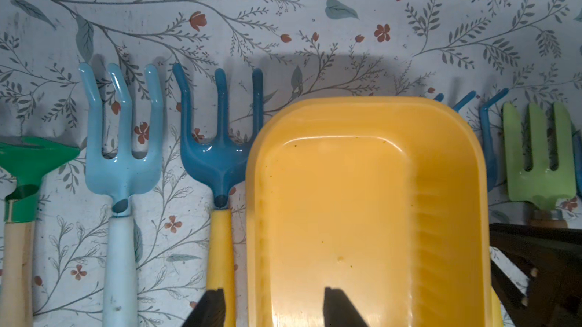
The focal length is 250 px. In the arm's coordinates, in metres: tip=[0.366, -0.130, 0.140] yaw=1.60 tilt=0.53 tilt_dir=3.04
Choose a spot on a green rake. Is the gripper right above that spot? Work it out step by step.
Green rake: at (25, 160)
Where the gripper would land: (260, 233)
Offset right in the picture: about -0.188 m
Offset up in the picture: about 0.061 m
Picture right, in the arm's axes = (cos(yaw), sin(yaw)) = (cos(1.60), sin(1.60)) = (-0.029, 1.000)
Picture up, in the arm's axes = (-sin(yaw), cos(yaw)) = (-1.000, -0.029)
Move = offset right * picture right + offset up * picture up = -0.188 * (-0.029, 1.000) + 0.061 * (-1.000, -0.029) = (-0.056, -0.190) m
New position = tip + move = (0.366, -0.130) + (-0.056, -0.190) = (0.310, -0.320) m
Length of the move = sqrt((-0.056)^2 + (-0.190)^2) = 0.198 m
Lined up (within 0.02 m)? 0.198 >= 0.02, so no
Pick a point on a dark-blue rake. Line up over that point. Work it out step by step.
Dark-blue rake: at (219, 164)
Where the gripper would land: (260, 233)
Offset right in the picture: about -0.035 m
Offset up in the picture: about 0.056 m
Picture right, in the arm's axes = (cos(yaw), sin(yaw)) = (cos(1.60), sin(1.60)) = (-0.029, 1.000)
Picture up, in the arm's axes = (-sin(yaw), cos(yaw)) = (-1.000, -0.029)
Move = offset right * picture right + offset up * picture up = -0.035 * (-0.029, 1.000) + 0.056 * (-1.000, -0.029) = (-0.055, -0.037) m
New position = tip + move = (0.366, -0.130) + (-0.055, -0.037) = (0.311, -0.167) m
Length of the move = sqrt((-0.055)^2 + (-0.037)^2) = 0.066 m
Lined up before moving (within 0.02 m)? 0.066 >= 0.02, so no
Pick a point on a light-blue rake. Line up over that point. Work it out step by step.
Light-blue rake: at (123, 172)
Where the gripper would land: (260, 233)
Offset right in the picture: about -0.114 m
Offset up in the picture: about 0.050 m
Picture right, in the arm's axes = (cos(yaw), sin(yaw)) = (cos(1.60), sin(1.60)) = (-0.029, 1.000)
Picture up, in the arm's axes = (-sin(yaw), cos(yaw)) = (-1.000, -0.029)
Move = offset right * picture right + offset up * picture up = -0.114 * (-0.029, 1.000) + 0.050 * (-1.000, -0.029) = (-0.047, -0.115) m
New position = tip + move = (0.366, -0.130) + (-0.047, -0.115) = (0.319, -0.245) m
Length of the move = sqrt((-0.047)^2 + (-0.115)^2) = 0.124 m
Lined up before moving (within 0.02 m)? 0.124 >= 0.02, so no
